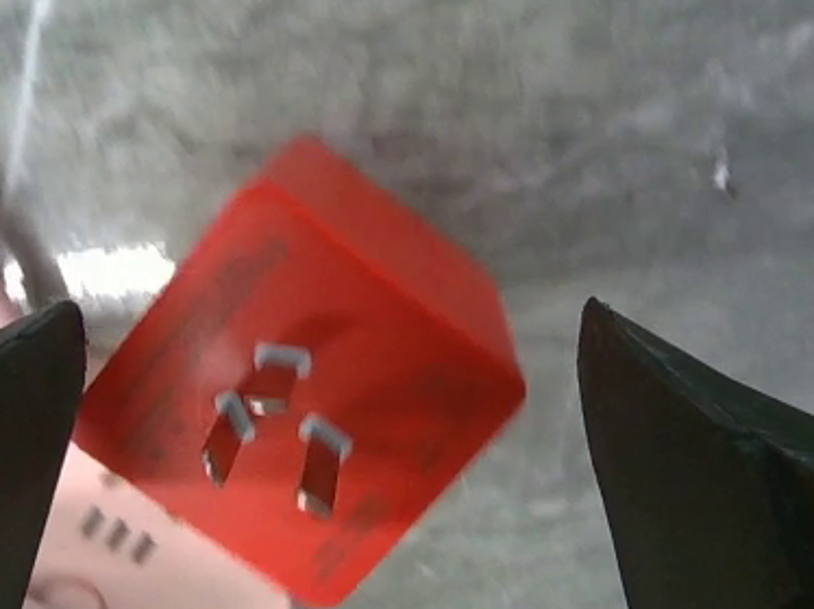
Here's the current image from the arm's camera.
Operator: What depth does the camera see the plug @ x=318, y=375 at? Report lengths in centimeters. Round it. Digits only.
Robot: 14
